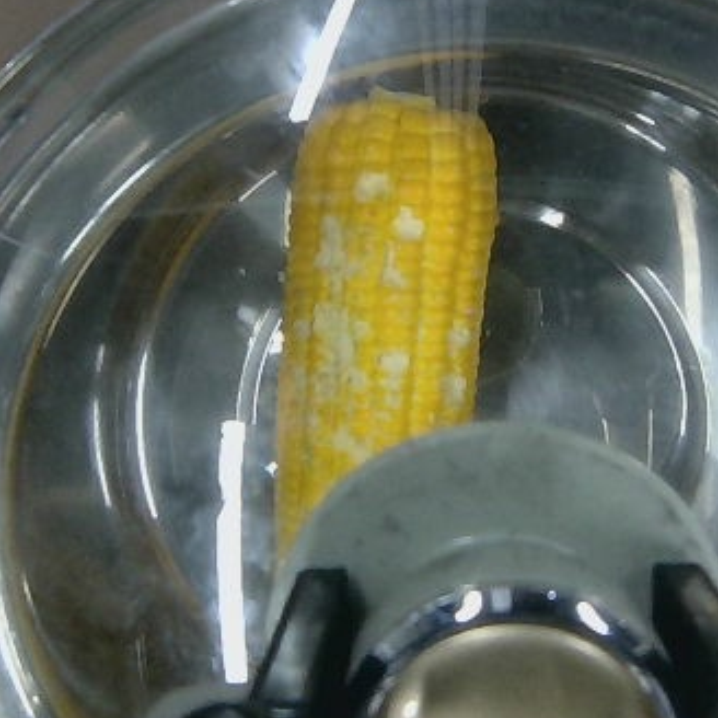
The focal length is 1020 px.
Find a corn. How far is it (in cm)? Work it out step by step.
Pixel: (390, 228)
Endpoints: (282, 316), (479, 331)
Span in pixels = sqrt((479 - 282)^2 + (331 - 316)^2) = 198 px
Physical span ≈ 4.7 cm
Depth = focal length * physical span / span in pixels = 1020 * 4.7 / 198 = 24.2 cm
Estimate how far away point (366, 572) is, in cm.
14.7
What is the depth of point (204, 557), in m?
0.27
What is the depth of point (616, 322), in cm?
28.9
